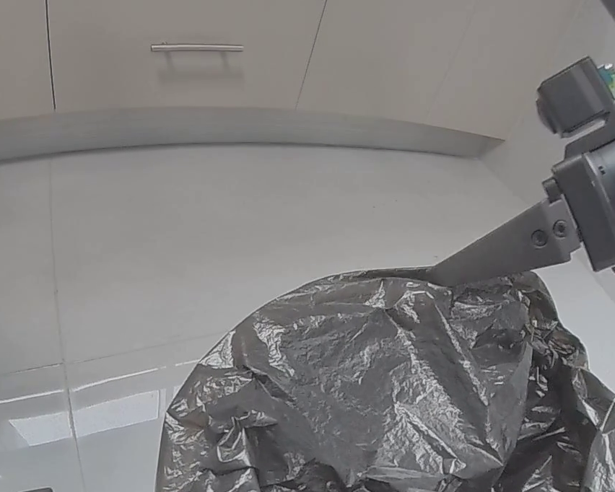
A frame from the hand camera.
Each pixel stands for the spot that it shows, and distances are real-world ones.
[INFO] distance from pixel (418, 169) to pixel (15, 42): 93.7cm
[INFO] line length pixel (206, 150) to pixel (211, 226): 24.7cm
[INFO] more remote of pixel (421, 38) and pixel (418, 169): pixel (418, 169)
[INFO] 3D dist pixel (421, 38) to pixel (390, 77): 10.8cm
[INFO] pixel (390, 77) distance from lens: 81.4cm
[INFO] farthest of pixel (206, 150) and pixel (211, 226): pixel (206, 150)
